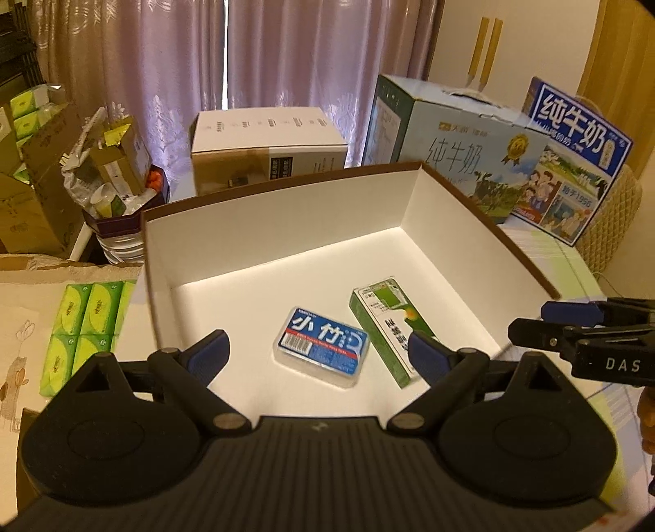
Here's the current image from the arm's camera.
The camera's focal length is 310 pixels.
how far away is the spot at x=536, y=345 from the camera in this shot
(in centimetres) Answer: It's about 15.7 cm away.
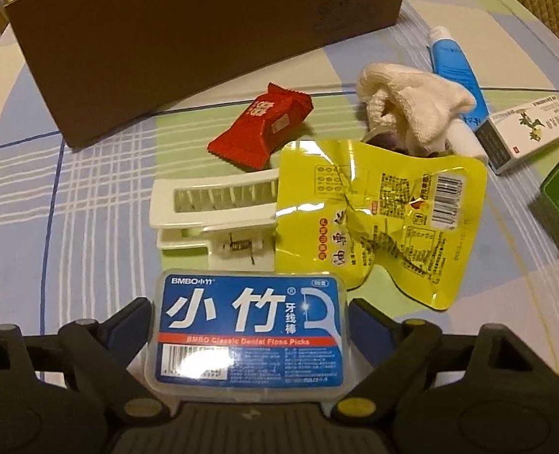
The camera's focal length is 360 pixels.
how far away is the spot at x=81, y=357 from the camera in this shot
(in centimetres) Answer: It's about 7.3 cm away.
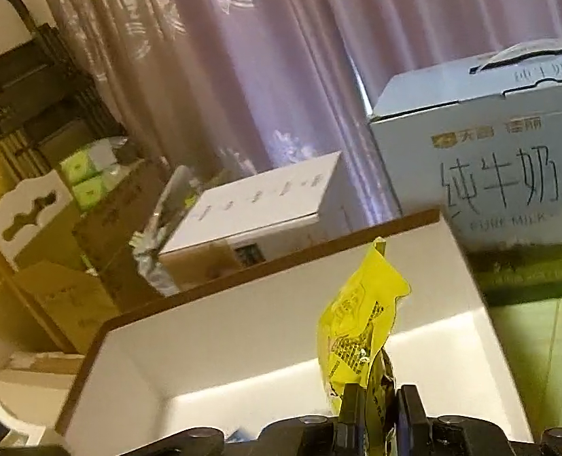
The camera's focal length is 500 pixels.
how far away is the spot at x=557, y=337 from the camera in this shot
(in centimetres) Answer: It's about 37.1 cm away.
